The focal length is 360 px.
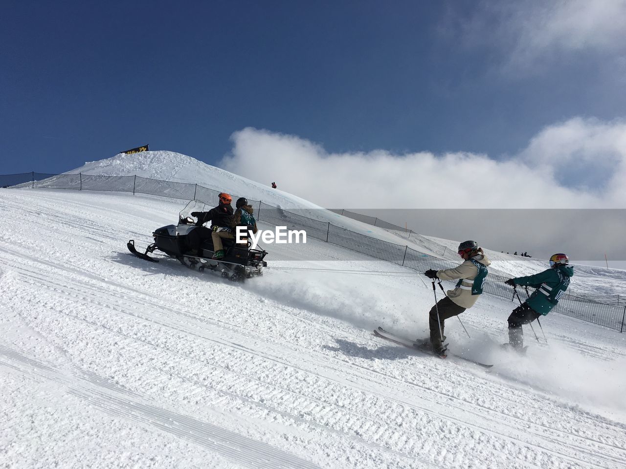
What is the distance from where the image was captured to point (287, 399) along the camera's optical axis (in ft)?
12.5

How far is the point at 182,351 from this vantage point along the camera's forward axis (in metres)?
4.48

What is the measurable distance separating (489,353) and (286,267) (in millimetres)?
6354

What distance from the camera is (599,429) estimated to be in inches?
157

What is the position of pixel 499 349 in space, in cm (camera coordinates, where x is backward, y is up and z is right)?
(-580, -183, 297)

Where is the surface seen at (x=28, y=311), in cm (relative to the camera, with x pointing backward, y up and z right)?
(-487, -104, -382)

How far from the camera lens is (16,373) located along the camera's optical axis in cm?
349

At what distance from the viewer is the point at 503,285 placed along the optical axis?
1480 cm

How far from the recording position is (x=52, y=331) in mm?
4414

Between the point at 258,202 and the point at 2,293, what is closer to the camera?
the point at 2,293

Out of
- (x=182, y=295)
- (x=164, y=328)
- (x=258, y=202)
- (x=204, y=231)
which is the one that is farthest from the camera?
(x=258, y=202)

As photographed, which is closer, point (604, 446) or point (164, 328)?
point (604, 446)

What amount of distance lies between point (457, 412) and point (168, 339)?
362cm

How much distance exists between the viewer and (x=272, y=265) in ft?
35.3

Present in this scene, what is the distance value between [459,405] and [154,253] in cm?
793

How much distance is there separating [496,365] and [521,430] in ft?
5.25

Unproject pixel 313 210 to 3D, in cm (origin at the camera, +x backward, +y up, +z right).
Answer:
(-3030, 202, 6)

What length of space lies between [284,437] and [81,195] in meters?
21.8

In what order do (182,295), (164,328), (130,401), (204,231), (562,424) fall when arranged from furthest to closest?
(204,231)
(182,295)
(164,328)
(562,424)
(130,401)

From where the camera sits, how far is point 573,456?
3.49 m

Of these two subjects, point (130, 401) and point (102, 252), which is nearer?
point (130, 401)

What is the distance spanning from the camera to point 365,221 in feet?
120

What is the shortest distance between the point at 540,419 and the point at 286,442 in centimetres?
296
